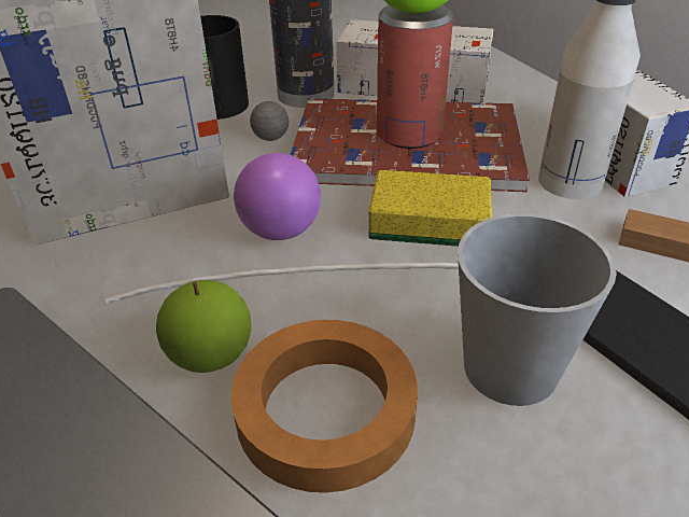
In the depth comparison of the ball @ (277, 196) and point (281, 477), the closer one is point (281, 477).
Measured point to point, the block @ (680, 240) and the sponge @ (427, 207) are 20 centimetres apart.
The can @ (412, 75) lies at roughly 57 centimetres from the camera.
